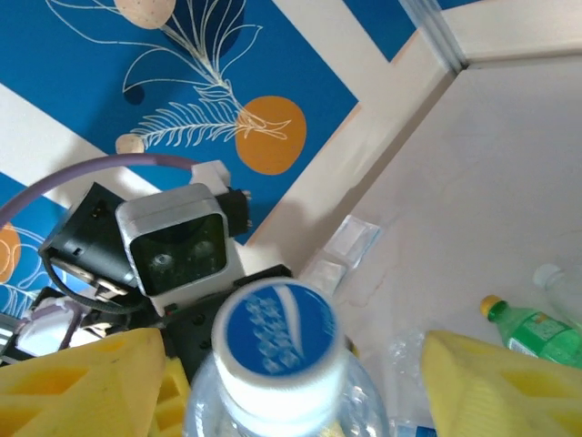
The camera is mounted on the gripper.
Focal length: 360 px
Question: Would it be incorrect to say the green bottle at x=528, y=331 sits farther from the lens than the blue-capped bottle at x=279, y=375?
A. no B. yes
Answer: A.

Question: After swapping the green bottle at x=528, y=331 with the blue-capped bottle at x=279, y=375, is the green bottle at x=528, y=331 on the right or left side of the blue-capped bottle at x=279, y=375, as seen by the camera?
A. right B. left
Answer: B.

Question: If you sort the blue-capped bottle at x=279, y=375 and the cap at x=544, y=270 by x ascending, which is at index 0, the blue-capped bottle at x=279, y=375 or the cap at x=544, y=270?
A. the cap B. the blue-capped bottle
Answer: B.

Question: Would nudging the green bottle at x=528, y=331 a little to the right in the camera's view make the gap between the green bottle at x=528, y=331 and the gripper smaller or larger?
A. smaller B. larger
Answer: B.

